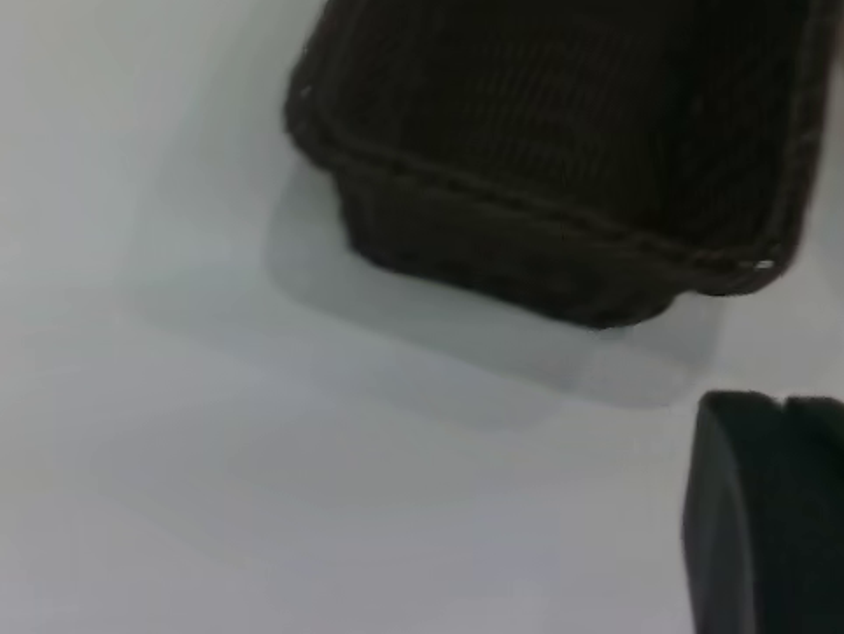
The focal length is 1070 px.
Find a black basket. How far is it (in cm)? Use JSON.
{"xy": [571, 93], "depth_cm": 54.6}
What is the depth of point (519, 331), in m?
0.478
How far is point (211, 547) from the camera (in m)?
0.417
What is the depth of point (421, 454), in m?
0.443
